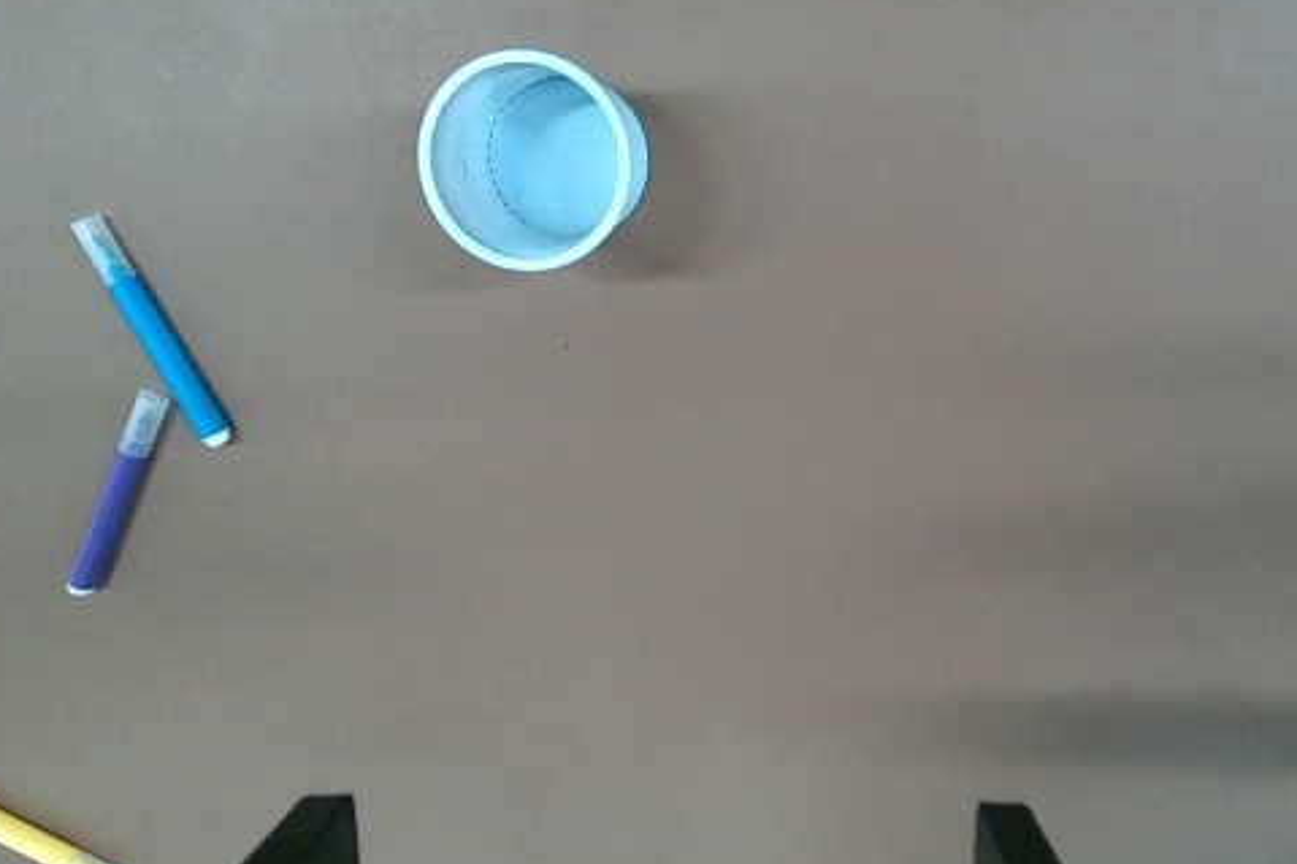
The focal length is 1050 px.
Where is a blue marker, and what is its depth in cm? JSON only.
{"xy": [96, 236], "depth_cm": 54.0}
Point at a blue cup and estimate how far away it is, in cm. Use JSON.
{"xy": [529, 144], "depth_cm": 52.0}
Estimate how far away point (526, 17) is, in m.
0.509
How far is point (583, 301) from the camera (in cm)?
54.8
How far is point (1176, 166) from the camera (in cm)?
52.0
